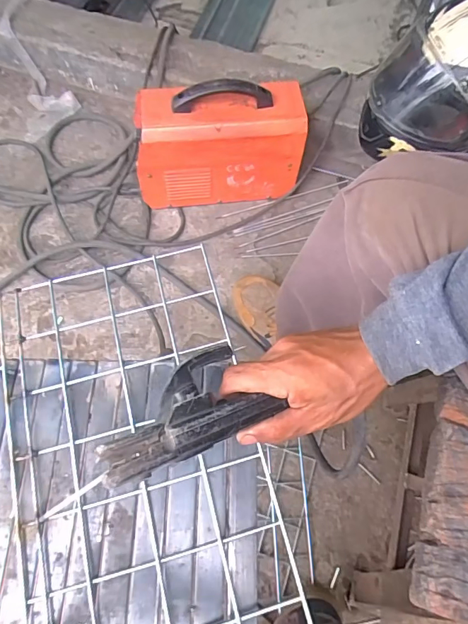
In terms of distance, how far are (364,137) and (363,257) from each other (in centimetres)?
56.1

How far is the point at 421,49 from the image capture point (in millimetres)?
747

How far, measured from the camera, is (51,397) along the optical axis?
1.327 ft

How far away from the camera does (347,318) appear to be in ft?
1.70

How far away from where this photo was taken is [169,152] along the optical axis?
0.80m

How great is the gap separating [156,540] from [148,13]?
182.9 centimetres

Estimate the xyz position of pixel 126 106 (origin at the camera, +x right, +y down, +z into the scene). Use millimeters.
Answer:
(-260, -498, 1046)

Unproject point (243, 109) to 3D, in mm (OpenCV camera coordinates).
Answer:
(18, -376, 802)

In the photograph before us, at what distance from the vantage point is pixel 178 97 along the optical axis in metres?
0.78

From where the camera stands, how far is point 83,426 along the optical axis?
0.39 metres

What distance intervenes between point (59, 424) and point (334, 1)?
1.91 m

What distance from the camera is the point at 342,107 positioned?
935 mm

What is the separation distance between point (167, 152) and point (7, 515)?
2.101 ft

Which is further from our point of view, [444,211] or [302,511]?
[302,511]

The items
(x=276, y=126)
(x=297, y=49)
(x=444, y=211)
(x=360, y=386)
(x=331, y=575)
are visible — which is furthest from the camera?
(x=297, y=49)

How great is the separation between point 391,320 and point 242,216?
0.67 metres

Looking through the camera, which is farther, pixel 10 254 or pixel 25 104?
pixel 25 104

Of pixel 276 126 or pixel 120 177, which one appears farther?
pixel 120 177

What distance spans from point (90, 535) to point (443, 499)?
0.986ft

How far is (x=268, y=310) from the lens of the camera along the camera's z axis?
2.569 feet

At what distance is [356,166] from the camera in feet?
3.28

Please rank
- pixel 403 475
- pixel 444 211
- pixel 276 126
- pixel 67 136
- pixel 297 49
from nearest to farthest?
pixel 444 211 → pixel 403 475 → pixel 276 126 → pixel 67 136 → pixel 297 49

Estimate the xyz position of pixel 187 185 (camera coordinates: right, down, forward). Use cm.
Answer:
(-9.5, -26.0, 88.4)
